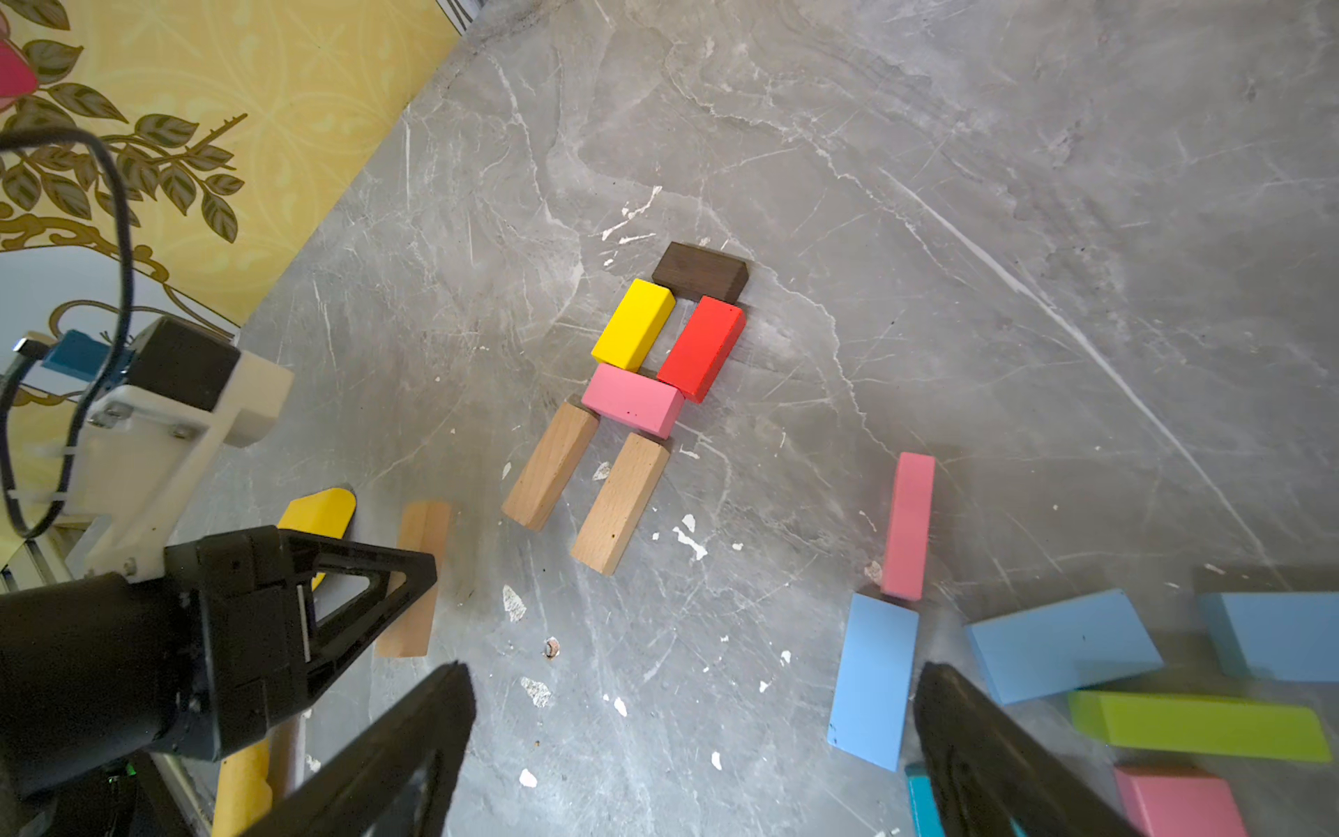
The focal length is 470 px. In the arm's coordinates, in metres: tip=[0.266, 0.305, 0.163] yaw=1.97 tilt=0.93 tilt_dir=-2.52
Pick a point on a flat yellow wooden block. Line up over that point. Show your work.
Flat yellow wooden block: at (633, 324)
Spot straight below the gripper: (777, 670)
Error right in the picture ≈ -0.076 m
Error up in the picture ≈ 0.190 m
Picture right, in the arm's axes = (cos(yaw), sin(yaw)) = (cos(1.97), sin(1.97)) = (-0.389, 0.921)
Picture up, in the arm's axes = (-sin(yaw), cos(yaw)) = (-0.921, -0.389)
Move = error right · picture right + error up · picture up = -0.076 · (-0.389, 0.921) + 0.190 · (-0.921, -0.389) = (-0.145, -0.144) m
Target = tip + move = (0.266, 0.305) + (-0.145, -0.144) = (0.121, 0.161) m
Distance to move = √((-0.145)² + (-0.144)²) = 0.204 m
Lined up before moving (within 0.02 m)? 0.204 ≥ 0.02, so no
